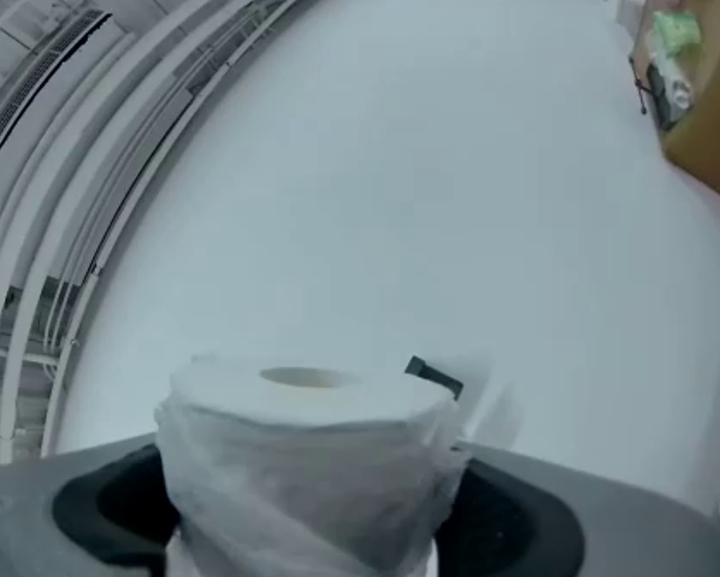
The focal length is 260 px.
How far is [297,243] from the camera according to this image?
2.307 feet

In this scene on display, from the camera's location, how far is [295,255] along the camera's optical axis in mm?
692

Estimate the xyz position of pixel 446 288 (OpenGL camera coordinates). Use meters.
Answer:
(0.185, 0.001, -0.555)

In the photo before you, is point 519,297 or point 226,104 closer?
point 519,297

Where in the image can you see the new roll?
(304,464)

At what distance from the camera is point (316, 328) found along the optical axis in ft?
1.98

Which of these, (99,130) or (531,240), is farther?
(99,130)

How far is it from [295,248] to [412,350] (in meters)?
0.41

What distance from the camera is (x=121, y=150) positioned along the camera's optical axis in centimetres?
96.3

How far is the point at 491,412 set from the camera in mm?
452

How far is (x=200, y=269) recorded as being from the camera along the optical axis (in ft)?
2.60

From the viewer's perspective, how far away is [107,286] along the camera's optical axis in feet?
3.28

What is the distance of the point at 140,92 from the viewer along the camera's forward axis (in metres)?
0.87

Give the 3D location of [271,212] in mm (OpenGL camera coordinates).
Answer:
(-273, 245, -777)

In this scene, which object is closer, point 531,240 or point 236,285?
point 531,240

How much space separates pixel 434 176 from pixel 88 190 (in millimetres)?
1601

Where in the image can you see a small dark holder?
(434,376)

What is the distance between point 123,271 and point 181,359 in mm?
758

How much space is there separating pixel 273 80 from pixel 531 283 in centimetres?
146.6
